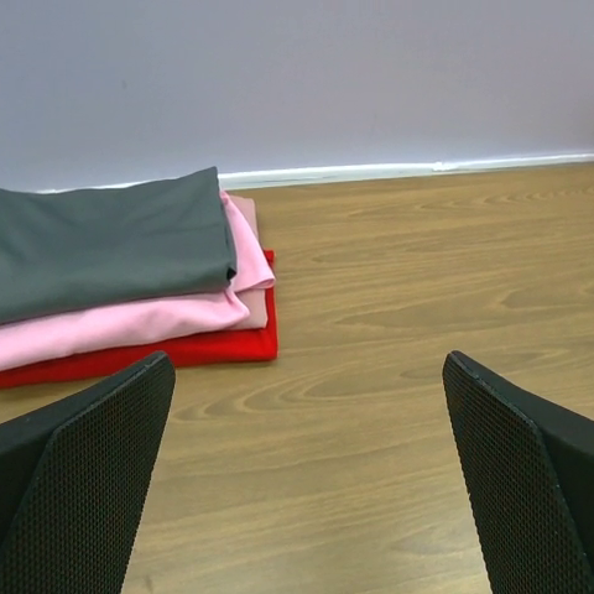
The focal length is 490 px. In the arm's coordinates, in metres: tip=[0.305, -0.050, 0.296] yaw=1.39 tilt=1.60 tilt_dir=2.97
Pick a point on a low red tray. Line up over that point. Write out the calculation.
Low red tray: pixel (230, 348)
Going straight down, the gripper lands at: (294, 575)
Offset right in the image: about -0.068 m
Offset up in the image: about 0.183 m
Image right, in the arm's axes = (cos(yaw), sin(yaw)) = (cos(1.39), sin(1.39)) = (0.180, 0.984)
Image up, in the arm's axes = (-sin(yaw), cos(yaw)) = (-0.984, 0.180)
Move = offset right * image right + offset up * image up = -0.068 * (0.180, 0.984) + 0.183 * (-0.984, 0.180) = (-0.192, -0.034) m
Goal = tip + move = (0.305, -0.050) + (-0.192, -0.034) = (0.113, -0.084) m
Length of the move = sqrt((-0.192)^2 + (-0.034)^2) = 0.195 m
Lined up already (within 0.02 m)? 0.195 >= 0.02, so no
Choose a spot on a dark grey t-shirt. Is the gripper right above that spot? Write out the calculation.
Dark grey t-shirt: pixel (93, 241)
Going straight down, the gripper lands at: (294, 575)
Offset right in the image: about -0.203 m
Offset up in the image: about 0.258 m
Image right, in the arm's axes = (cos(yaw), sin(yaw)) = (cos(1.39), sin(1.39)) = (0.180, 0.984)
Image up, in the arm's axes = (-sin(yaw), cos(yaw)) = (-0.984, 0.180)
Move = offset right * image right + offset up * image up = -0.203 * (0.180, 0.984) + 0.258 * (-0.984, 0.180) = (-0.290, -0.153) m
Goal = tip + move = (0.305, -0.050) + (-0.290, -0.153) = (0.015, -0.203) m
Length of the move = sqrt((-0.290)^2 + (-0.153)^2) = 0.328 m
Lined up (within 0.02 m)? 0.328 >= 0.02, so no
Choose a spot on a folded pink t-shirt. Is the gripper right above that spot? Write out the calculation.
Folded pink t-shirt: pixel (114, 324)
Going straight down, the gripper lands at: (294, 575)
Offset right in the image: about -0.160 m
Offset up in the image: about 0.170 m
Image right, in the arm's axes = (cos(yaw), sin(yaw)) = (cos(1.39), sin(1.39)) = (0.180, 0.984)
Image up, in the arm's axes = (-sin(yaw), cos(yaw)) = (-0.984, 0.180)
Move = offset right * image right + offset up * image up = -0.160 * (0.180, 0.984) + 0.170 * (-0.984, 0.180) = (-0.196, -0.127) m
Goal = tip + move = (0.305, -0.050) + (-0.196, -0.127) = (0.109, -0.177) m
Length of the move = sqrt((-0.196)^2 + (-0.127)^2) = 0.234 m
Lined up (within 0.02 m)? 0.234 >= 0.02, so no
